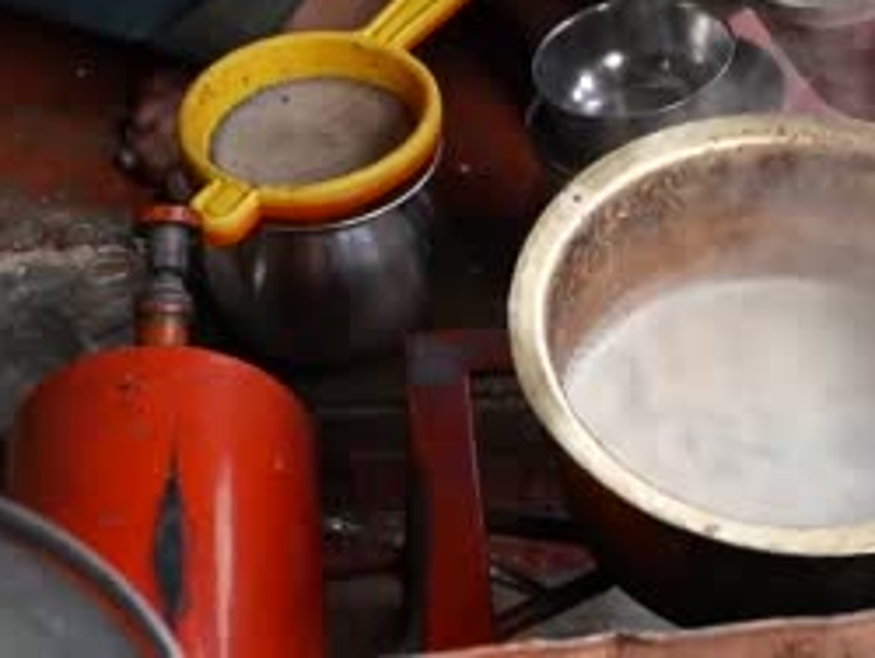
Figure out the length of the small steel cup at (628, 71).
0.09 m.
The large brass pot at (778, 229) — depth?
1.06 m.
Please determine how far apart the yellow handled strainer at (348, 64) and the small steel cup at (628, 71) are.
0.14 m.
